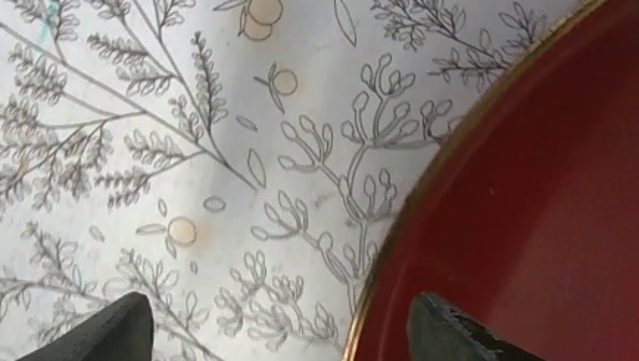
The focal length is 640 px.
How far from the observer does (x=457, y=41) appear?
17.1 centimetres

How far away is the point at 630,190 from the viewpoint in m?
0.17

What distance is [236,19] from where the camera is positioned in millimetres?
174

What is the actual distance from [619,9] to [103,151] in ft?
0.46

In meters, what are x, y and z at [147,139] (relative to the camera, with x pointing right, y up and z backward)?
(-0.050, 0.012, -0.185)

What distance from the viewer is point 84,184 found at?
0.19 m

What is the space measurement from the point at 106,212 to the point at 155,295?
3.0 cm

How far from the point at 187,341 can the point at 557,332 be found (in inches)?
4.39

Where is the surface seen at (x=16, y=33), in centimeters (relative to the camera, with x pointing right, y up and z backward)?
(-8.7, 4.2, -18.1)

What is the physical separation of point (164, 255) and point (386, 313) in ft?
0.23

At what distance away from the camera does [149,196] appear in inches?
7.45

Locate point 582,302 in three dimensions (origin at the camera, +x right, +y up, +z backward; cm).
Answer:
(7.3, -3.4, -17.8)

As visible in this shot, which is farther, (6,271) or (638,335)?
(6,271)

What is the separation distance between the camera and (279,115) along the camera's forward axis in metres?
0.18

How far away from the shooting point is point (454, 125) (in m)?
0.18

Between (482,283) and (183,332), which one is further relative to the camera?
(183,332)

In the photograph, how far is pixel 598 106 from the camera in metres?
0.16

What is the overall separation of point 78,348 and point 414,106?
11.0 centimetres

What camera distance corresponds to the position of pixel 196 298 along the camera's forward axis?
19.6 centimetres

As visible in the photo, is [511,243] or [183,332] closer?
[511,243]

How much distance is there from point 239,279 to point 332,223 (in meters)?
0.03
